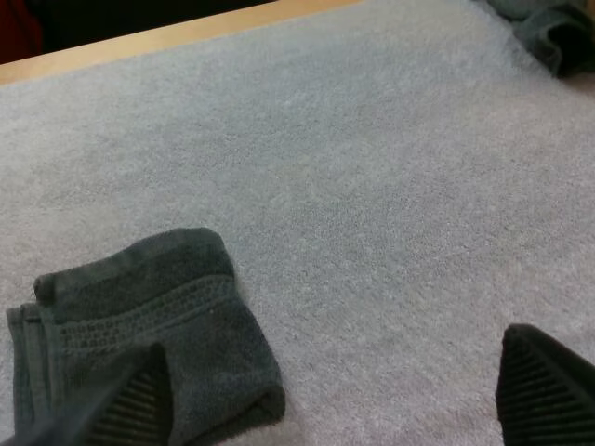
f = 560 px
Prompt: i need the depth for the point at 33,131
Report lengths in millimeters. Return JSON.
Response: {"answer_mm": 555}

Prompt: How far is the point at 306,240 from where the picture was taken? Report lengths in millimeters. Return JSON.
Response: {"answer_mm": 429}

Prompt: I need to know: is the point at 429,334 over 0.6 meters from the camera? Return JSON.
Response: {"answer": false}

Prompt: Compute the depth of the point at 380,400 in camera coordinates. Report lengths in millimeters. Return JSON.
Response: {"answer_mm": 338}

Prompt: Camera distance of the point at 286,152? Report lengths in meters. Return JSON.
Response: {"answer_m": 0.501}

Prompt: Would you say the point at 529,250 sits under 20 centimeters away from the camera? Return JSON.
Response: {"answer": false}

